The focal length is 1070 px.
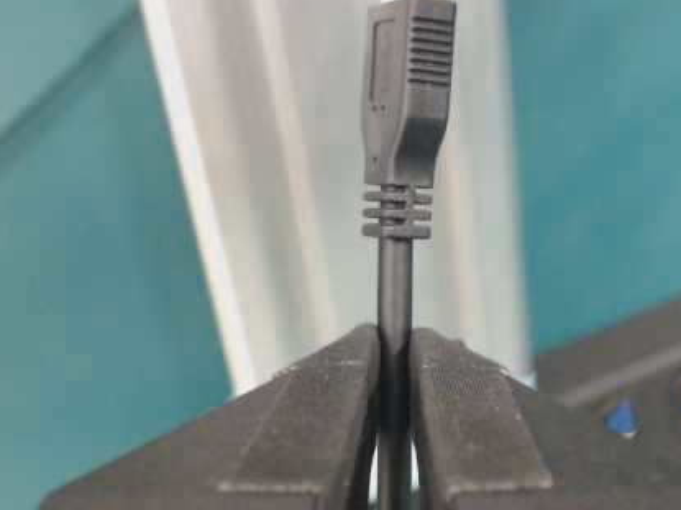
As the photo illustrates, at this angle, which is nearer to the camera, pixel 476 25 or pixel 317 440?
pixel 317 440

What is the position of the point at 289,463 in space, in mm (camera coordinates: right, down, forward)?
(-5, 20, 102)

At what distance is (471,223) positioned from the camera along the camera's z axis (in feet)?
0.67

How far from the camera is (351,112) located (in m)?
0.19

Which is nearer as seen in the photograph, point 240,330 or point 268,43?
point 268,43

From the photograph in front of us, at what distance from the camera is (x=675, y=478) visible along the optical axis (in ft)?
0.31

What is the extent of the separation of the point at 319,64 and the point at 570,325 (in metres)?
0.11

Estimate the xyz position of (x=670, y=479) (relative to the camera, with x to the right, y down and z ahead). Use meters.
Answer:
(0.030, 0.020, 0.094)

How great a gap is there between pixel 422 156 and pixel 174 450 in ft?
0.17

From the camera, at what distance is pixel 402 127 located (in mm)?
131

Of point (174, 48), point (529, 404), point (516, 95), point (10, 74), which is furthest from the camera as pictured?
point (516, 95)

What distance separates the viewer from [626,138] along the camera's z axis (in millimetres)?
241

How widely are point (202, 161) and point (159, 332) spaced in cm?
5.9

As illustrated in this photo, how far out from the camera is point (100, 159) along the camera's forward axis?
0.710ft

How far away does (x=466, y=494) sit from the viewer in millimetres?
95

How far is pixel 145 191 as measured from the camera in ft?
0.72

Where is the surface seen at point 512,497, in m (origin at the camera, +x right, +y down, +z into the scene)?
(0.015, 0.021, 0.092)

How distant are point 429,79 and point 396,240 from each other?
0.91 inches

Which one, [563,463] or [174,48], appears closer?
[563,463]

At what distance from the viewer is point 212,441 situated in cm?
10.7

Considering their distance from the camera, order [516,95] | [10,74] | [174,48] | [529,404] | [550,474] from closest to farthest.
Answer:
[550,474] → [529,404] → [174,48] → [10,74] → [516,95]

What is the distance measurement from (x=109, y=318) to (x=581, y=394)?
0.355 ft

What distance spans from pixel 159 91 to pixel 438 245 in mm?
62
